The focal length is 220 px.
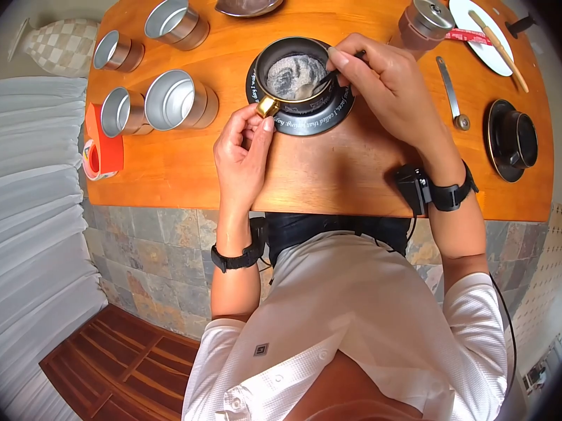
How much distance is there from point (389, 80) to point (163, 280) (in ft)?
5.886

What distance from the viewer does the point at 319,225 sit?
1.596 ft

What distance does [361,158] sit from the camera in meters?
0.271

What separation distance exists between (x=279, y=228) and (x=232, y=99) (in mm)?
335

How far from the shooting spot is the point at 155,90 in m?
0.217

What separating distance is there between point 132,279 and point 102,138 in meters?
1.830

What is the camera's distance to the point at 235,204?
0.849 feet

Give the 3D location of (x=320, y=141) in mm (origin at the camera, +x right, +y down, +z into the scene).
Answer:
(54, -92, 275)

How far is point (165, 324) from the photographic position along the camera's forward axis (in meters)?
1.687

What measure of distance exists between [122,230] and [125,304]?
1.083m

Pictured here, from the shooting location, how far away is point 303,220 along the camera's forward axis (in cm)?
50.6

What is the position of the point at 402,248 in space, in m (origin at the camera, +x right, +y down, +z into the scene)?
(0.317, 0.098, 0.490)

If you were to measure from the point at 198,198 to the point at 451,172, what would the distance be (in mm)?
350

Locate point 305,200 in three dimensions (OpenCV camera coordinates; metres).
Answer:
(0.035, -0.014, 0.300)

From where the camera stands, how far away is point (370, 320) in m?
0.209

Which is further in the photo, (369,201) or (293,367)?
(369,201)

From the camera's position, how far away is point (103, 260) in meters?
1.660

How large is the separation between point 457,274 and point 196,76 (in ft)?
1.651

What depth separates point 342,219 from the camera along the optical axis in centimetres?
47.5

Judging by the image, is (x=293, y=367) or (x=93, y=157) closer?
(x=293, y=367)
